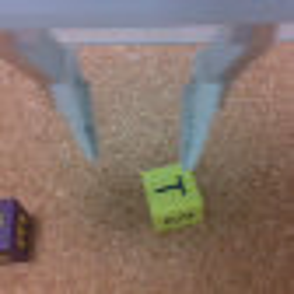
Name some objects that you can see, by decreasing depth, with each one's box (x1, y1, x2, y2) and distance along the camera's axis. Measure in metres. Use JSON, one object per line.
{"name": "purple letter cube", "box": [0, 200, 32, 262], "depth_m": 0.254}
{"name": "yellow-green letter cube", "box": [144, 164, 203, 231], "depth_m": 0.251}

